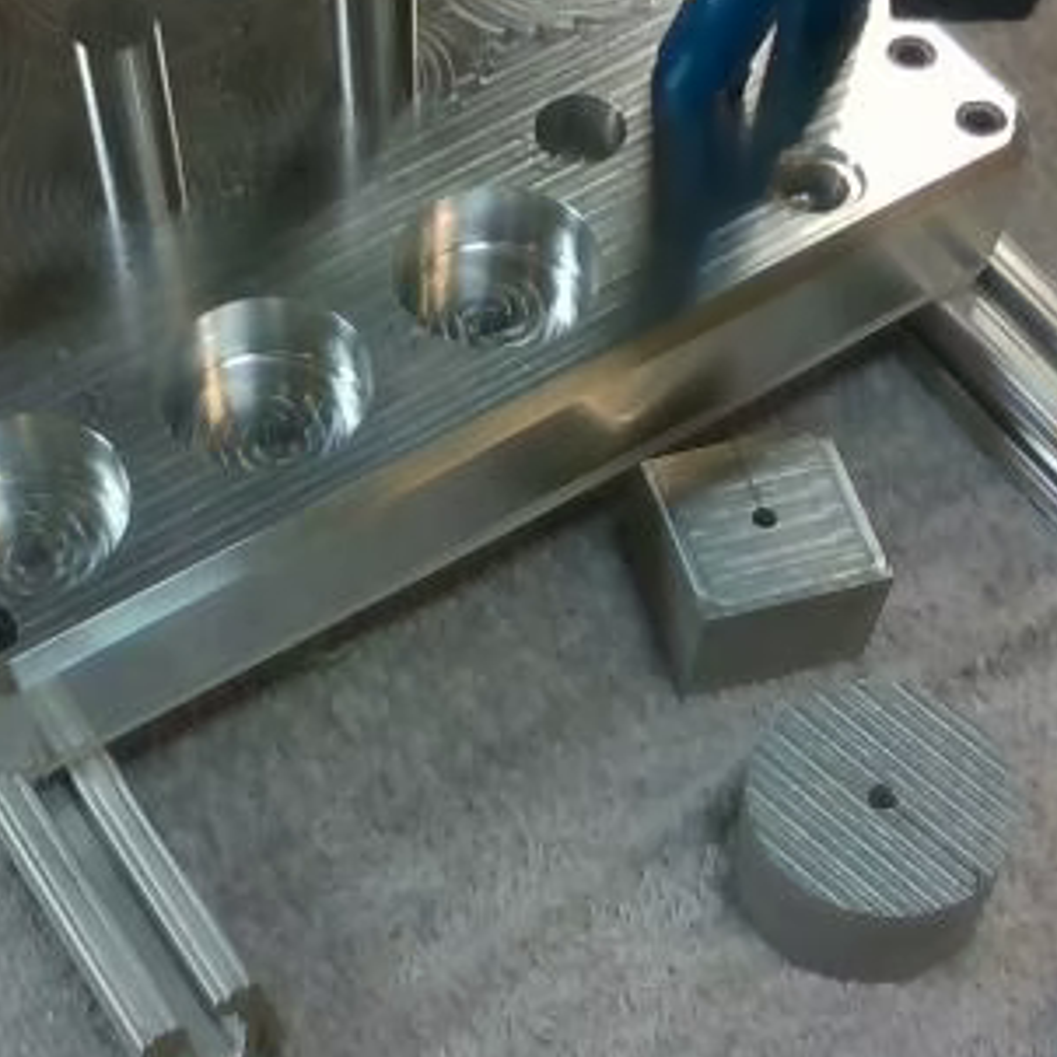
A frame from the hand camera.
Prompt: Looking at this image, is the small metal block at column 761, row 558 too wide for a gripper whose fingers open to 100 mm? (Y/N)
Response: N

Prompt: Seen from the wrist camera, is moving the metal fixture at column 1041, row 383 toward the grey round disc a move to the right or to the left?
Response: left

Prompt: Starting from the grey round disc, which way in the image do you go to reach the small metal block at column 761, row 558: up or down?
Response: up

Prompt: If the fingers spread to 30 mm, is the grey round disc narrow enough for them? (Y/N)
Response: N

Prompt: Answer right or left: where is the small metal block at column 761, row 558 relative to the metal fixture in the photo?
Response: left

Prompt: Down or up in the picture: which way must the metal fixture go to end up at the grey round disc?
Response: down

